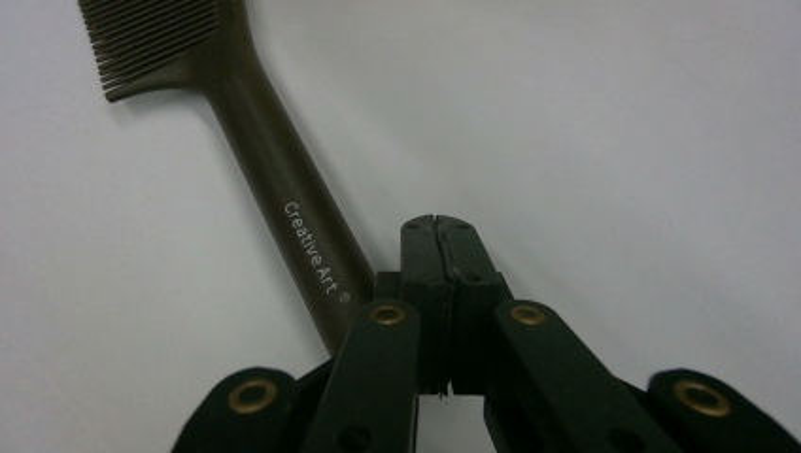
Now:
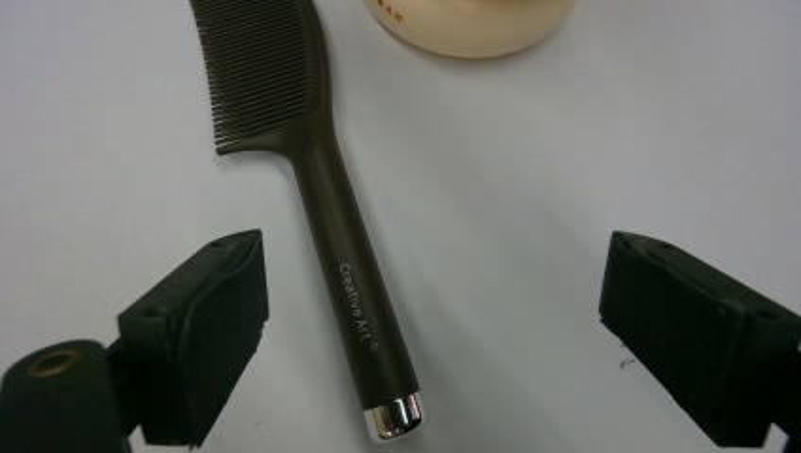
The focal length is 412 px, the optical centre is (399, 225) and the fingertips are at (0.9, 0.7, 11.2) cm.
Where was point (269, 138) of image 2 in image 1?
[172, 72]
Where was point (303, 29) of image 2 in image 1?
out of view
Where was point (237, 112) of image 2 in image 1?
[124, 48]
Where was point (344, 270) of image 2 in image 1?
[291, 211]
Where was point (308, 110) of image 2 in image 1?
[218, 30]
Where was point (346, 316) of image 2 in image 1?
[303, 266]
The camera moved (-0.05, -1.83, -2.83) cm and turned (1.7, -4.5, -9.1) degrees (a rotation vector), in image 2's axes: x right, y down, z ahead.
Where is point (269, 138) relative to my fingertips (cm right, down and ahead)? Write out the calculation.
Same point in image 1: (172, 72)
Lens distortion: small
Corrected for the turn = (172, 72) rotated by (-1.7, 4.5, 9.1) degrees = (239, 61)
Parallax in y = 61 - 138 = -77 px
Pixels from centre = 61 - 225 = -164 px
Depth = (focal length × move down - pixels from centre × move ahead) / parallax = (412 × (-1.83) - (-164) × (-2.83)) / (-77) = (-753.96 - 464.12) / (-77) = -1218.08 / (-77) = 15.8 cm
Right of the camera = (x - centre x) × depth / focal length = (269 - 399) × 15.8 / 412 = -5.0 cm
Down from the camera = (y - centre y) × depth / focal length = (138 - 225) × 15.8 / 412 = -3.3 cm
Offset = (right, down, depth) - fingertips = (-5.0, -3.3, 15.8) - (0.9, 0.7, 11.2) = (-5.9, -4.0, 4.6) cm
Between the fingers? no
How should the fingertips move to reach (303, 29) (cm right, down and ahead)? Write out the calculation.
Same point in image 1: out of view, so can't triangulate
Depth by eye ≈ 17.4 cm
Right of the camera = (x - centre x) × depth / focal length = (303 - 399) × 17.4 / 412 = -4.1 cm
Down from the camera = (y - centre y) × depth / focal length = (29 - 225) × 17.4 / 412 = -8.3 cm
Offset = (right, down, depth) - fingertips = (-4.1, -8.3, 17.4) - (0.9, 0.7, 11.2) = (-5.0, -9.0, 6.2) cm
Between the fingers? no
